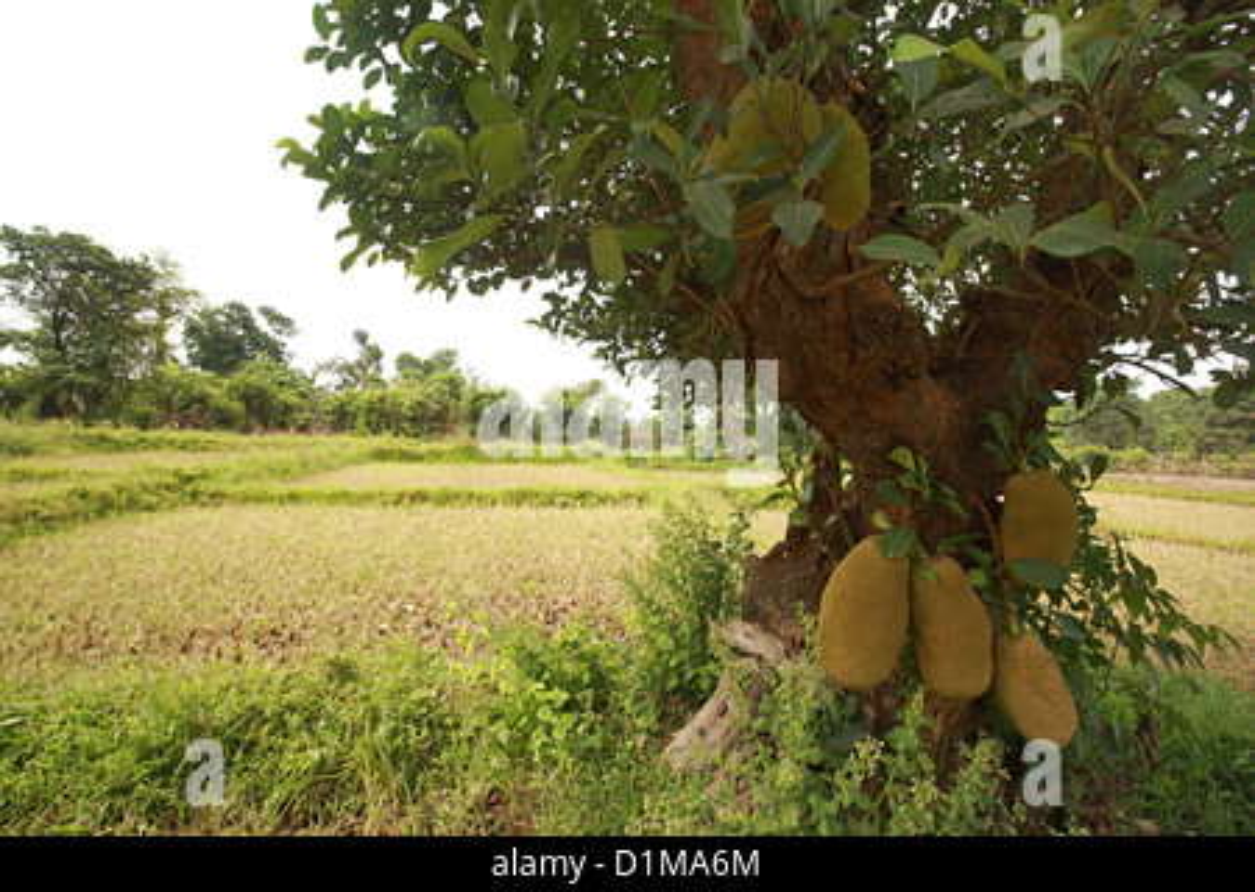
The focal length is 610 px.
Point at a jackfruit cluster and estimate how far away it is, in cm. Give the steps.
Position in the image: (938, 639)
Edge pixels: (826, 586), (1075, 709)
Apparent size = sqrt((1075 - 826)^2 + (709 - 586)^2) = 278 px
True size: about 71.9 cm
Distance from the camera = focal length * true size / apparent size = 610 * 71.9 / 278 = 157.8 cm
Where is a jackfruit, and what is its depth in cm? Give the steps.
Position in the image: (863, 617)
Edge pixels: (852, 689), (877, 536)
Apparent size = sqrt((877 - 852)^2 + (689 - 536)^2) = 155 px
True size: about 39.8 cm
Distance from the camera = focal length * true size / apparent size = 610 * 39.8 / 155 = 156.6 cm
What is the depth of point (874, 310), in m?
1.690
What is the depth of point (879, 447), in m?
1.881
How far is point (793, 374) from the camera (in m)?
1.762
